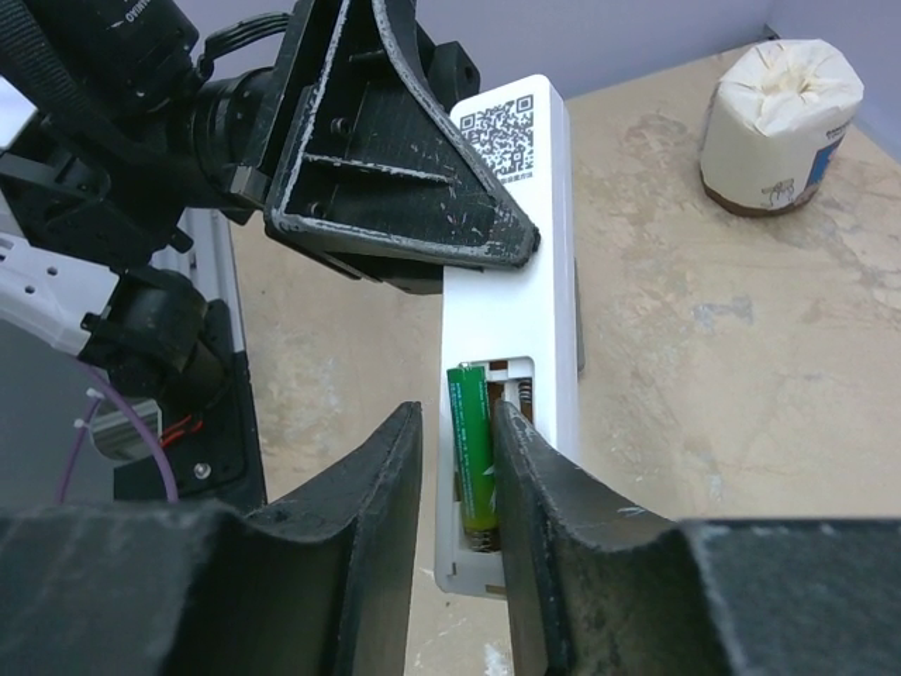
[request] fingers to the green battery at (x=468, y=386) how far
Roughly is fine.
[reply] 0.01 m
